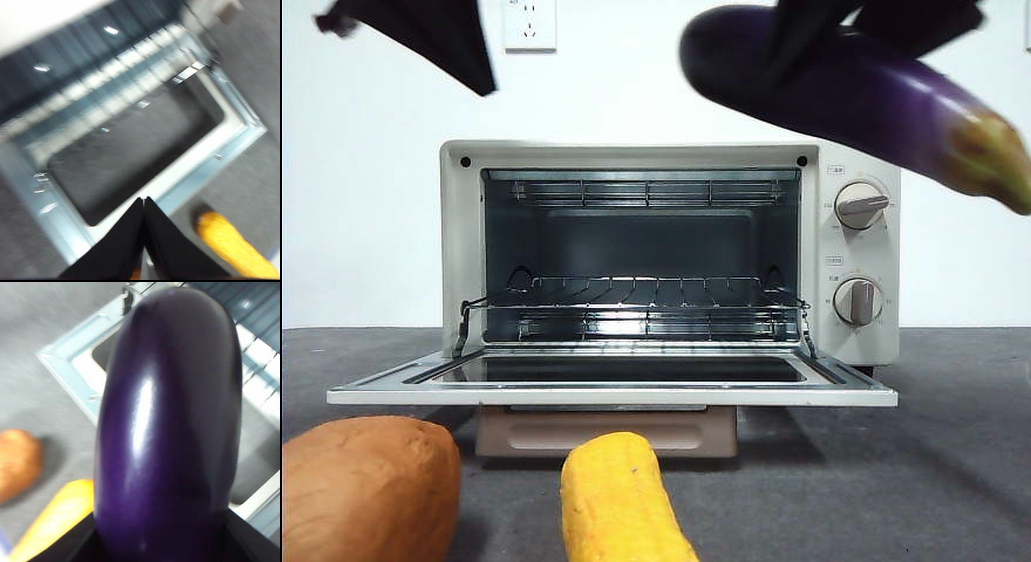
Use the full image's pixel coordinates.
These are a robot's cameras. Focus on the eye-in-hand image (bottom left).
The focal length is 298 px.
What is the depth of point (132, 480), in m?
0.078
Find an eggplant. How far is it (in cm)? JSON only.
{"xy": [168, 441], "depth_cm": 7.7}
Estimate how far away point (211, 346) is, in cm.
8.5
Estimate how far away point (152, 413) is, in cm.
7.7
